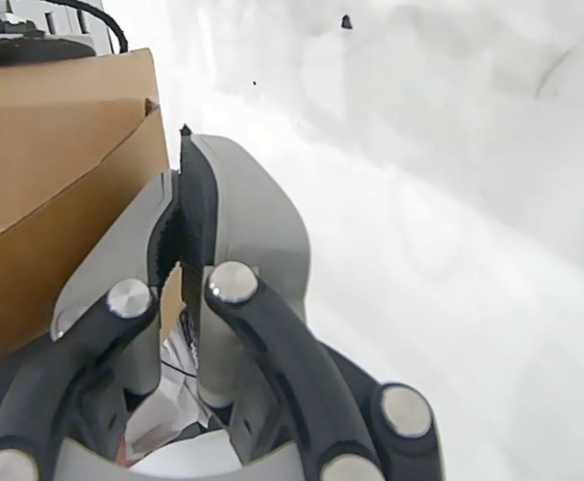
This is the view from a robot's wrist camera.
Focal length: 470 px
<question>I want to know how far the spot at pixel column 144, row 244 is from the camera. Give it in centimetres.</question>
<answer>9.4 cm from the camera.</answer>
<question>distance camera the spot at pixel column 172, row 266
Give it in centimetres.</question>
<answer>That's 11.2 cm.</answer>
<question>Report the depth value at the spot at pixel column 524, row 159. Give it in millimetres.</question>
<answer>About 191 mm from the camera.</answer>
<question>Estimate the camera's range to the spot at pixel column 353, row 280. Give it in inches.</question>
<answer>Somewhere near 13.7 in.</answer>
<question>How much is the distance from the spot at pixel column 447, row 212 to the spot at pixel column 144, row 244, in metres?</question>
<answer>That's roughly 0.179 m.</answer>
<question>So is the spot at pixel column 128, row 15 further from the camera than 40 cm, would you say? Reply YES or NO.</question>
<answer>YES.</answer>
